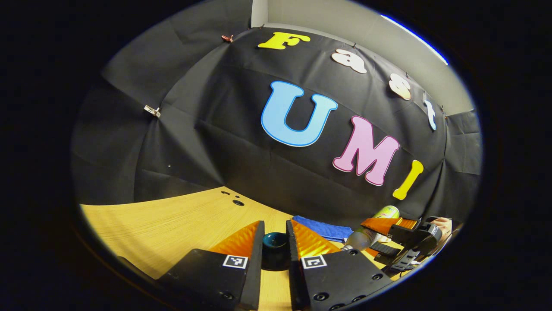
Could you work out the distance between the surface at (307, 218) and the surface at (188, 230)? Answer in a sentence. Answer: That's roughly 0.612 meters.
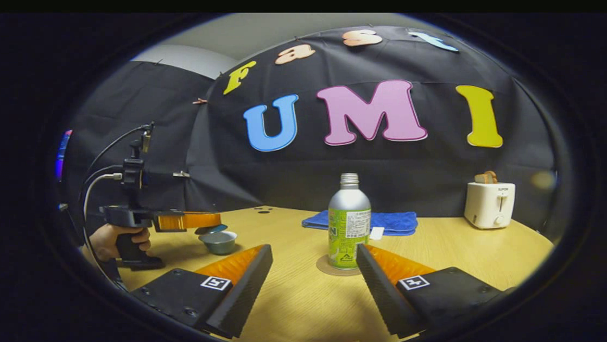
Could you work out the distance between the surface at (321, 126) and the surface at (385, 181)? Answer in a sentence. Answer: That's roughly 0.339 meters.
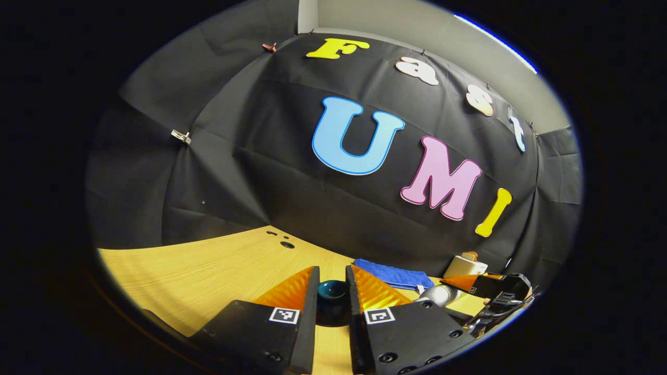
Could you work out the distance between the surface at (223, 209) and the surface at (359, 65)? Answer in a sentence. Answer: That's roughly 1.052 meters.
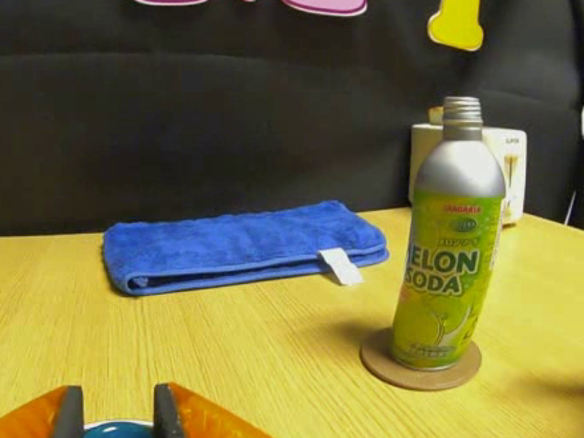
Could you work out the distance between the surface at (214, 328) and the surface at (175, 16)? Answer in a sentence. Answer: That's roughly 0.432 meters.
